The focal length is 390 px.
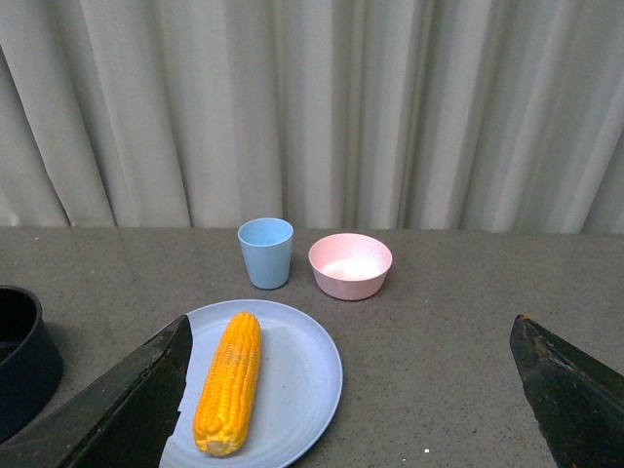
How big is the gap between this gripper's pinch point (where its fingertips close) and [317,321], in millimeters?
415

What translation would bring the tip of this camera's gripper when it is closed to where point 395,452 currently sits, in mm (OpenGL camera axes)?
(68, -175, -254)

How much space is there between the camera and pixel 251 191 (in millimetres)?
680

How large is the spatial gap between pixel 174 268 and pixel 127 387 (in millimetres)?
572

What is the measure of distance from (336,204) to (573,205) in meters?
0.42

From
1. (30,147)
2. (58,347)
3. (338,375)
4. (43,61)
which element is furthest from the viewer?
(30,147)

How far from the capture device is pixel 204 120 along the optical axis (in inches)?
24.59

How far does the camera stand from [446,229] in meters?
0.73

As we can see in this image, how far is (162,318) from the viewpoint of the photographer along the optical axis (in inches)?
20.19

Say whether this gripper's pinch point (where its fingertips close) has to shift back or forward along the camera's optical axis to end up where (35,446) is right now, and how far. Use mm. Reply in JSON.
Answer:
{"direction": "back", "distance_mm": 43}

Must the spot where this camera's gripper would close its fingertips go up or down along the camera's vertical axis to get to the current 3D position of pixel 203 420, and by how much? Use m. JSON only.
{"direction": "down", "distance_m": 0.134}

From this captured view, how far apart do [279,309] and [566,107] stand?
1.835 feet

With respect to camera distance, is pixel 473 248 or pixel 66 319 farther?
pixel 473 248

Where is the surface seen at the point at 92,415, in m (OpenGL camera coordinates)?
(-0.036, -0.029, -0.064)

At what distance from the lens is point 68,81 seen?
59.2 cm

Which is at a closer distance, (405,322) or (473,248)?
(405,322)

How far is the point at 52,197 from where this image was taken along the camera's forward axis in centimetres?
69.9

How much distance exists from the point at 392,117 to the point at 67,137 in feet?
1.72

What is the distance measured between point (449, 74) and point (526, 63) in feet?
0.38

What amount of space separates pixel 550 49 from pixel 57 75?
725 mm

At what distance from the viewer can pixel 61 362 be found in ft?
1.46

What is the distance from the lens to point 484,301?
538 mm

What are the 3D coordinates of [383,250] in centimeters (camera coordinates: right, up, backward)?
(10.5, -1.7, -57.5)

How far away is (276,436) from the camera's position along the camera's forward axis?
1.187 feet

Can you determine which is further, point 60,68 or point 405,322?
point 60,68

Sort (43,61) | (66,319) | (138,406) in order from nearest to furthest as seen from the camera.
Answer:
1. (138,406)
2. (66,319)
3. (43,61)

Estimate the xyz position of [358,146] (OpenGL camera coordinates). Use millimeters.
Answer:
(80, 162, -682)
